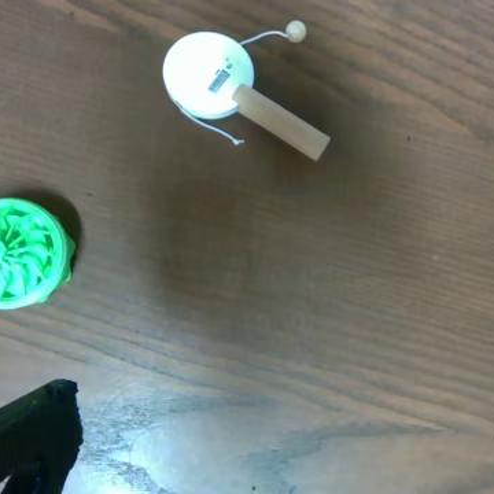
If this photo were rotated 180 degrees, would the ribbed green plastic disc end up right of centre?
Yes
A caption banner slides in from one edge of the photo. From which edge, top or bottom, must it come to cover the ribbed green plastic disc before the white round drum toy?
Bottom
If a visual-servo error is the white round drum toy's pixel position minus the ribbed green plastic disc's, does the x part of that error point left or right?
Right
